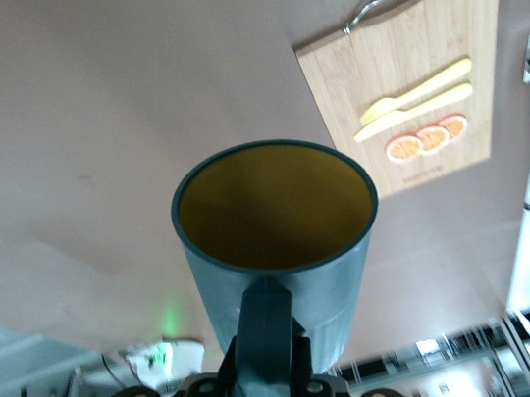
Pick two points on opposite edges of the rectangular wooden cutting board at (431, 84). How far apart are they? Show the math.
True size ≈ 23.5 cm
Edges: (328, 128), (493, 58)
Size in the image = √((493 − 328)² + (128 − 58)²) = 179 px
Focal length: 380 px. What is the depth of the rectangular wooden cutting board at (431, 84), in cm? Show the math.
Distance from the camera = focal length × true size ÷ size in the image = 380 × 23.5 ÷ 179 = 49.9 cm
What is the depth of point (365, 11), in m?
0.432
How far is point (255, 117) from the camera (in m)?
0.532
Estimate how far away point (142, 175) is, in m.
0.582
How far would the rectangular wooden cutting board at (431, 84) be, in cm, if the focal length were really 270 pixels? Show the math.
Distance from the camera = focal length × true size ÷ size in the image = 270 × 23.5 ÷ 179 = 35.4 cm
